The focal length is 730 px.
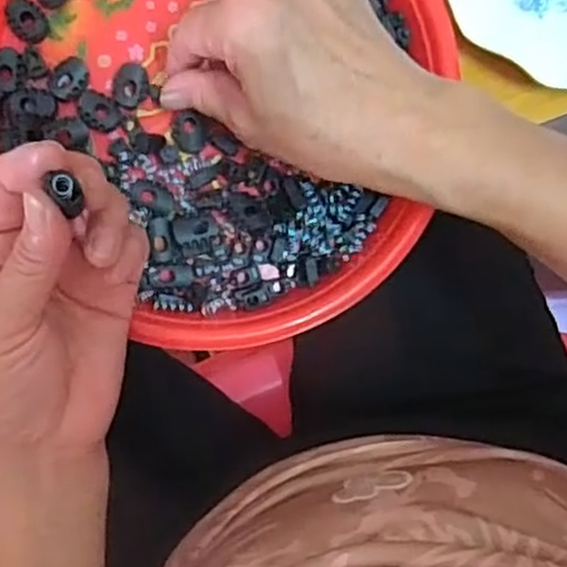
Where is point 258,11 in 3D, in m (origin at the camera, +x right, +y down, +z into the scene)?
(-0.010, -0.104, 0.282)

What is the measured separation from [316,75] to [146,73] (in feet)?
0.373

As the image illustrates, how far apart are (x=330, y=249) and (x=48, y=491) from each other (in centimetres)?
17.5

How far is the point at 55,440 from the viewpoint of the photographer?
28.6cm

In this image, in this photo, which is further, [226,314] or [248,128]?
[226,314]

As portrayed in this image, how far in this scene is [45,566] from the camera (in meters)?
0.296

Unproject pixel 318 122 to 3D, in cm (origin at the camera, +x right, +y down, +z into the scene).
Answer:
(1.3, -6.3, 28.7)

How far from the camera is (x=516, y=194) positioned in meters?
0.283

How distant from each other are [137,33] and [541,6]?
21.0 cm

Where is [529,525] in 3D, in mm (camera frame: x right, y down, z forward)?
(110, 110, 337)

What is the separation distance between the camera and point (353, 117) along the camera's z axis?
282 mm

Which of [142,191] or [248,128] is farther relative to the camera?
[142,191]

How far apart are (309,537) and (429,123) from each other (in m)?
0.195

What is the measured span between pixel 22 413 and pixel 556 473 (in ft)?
0.877

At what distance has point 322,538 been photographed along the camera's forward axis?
340 millimetres

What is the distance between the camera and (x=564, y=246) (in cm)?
29.4

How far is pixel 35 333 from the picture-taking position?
0.883ft

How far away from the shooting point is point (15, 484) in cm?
29.0

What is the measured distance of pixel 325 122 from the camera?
28.6 cm

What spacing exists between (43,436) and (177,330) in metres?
0.090

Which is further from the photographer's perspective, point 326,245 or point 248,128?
point 326,245
